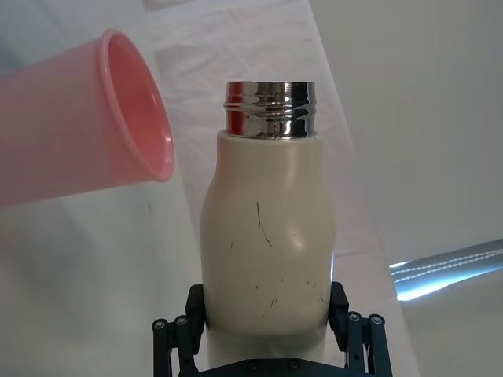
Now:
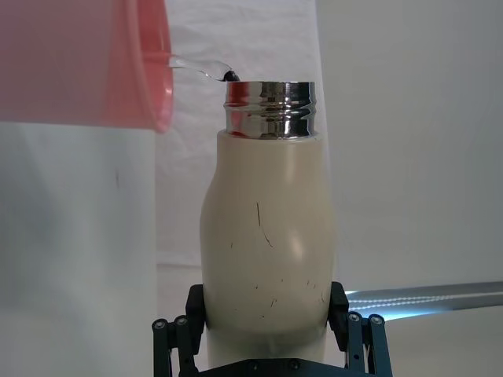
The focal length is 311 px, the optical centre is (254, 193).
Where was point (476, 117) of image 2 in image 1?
out of view
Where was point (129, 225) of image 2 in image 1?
[170, 246]
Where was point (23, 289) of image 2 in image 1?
[90, 330]
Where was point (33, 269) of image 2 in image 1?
[94, 311]
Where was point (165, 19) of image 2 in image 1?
[149, 76]
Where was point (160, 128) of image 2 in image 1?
[162, 178]
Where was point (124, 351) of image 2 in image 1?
hidden
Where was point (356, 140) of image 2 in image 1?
[376, 108]
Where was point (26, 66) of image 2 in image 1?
[45, 164]
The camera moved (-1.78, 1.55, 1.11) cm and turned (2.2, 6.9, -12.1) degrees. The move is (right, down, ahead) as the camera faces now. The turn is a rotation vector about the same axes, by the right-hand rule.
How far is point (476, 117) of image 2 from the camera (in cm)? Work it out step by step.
Match in image 1: out of view, so can't triangulate
Estimated depth: about 81.6 cm
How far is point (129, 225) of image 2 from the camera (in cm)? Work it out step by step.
Match in image 1: (170, 246)
Lens distortion: small
With the camera's turn undone = (170, 246) rotated by (-2.2, -6.9, 12.1) degrees = (117, 237)
Shift in x = 117 - 129 = -12 px
Pixels from centre = 117 - 254 = -137 px
Depth = (focal length * move right - pixels from centre * move ahead) / shift = (311 * (-1.78) - (-137) * 1.11) / (-12) = (-553.58 - (-152.07)) / (-12) = -401.51 / (-12) = 33.5 cm
